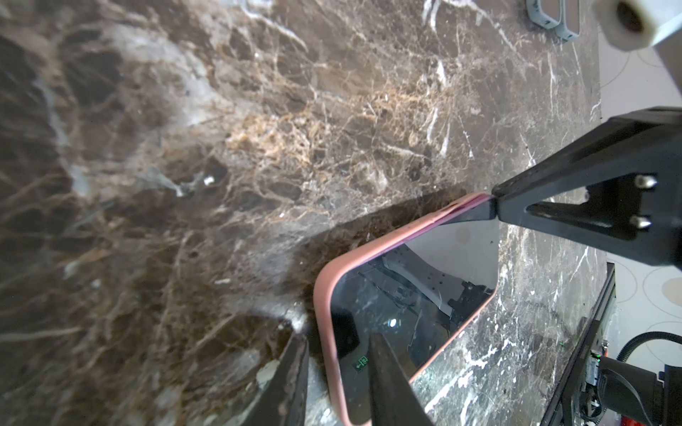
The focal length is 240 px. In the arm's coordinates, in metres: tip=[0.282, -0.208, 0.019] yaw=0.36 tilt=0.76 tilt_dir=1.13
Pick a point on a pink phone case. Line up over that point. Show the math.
Pink phone case: pixel (323, 295)
Going straight down, the gripper lands at: (334, 349)
Offset right in the picture ≈ -0.005 m
Offset up in the picture ≈ 0.020 m
Picture right, in the arm's axes = (cos(yaw), sin(yaw)) = (cos(0.36), sin(0.36)) = (0.936, 0.352)
Picture up, in the arm's axes = (-sin(yaw), cos(yaw)) = (-0.352, 0.936)
Move = offset right × picture right + offset up × picture up = -0.005 × (0.936, 0.352) + 0.020 × (-0.352, 0.936) = (-0.012, 0.017) m
Target = tip + move = (0.282, -0.208) + (-0.012, 0.017) = (0.270, -0.191) m
Length of the move = √((-0.012)² + 0.017²) = 0.021 m
Lined up before moving (within 0.02 m)? 0.021 ≥ 0.02, so no
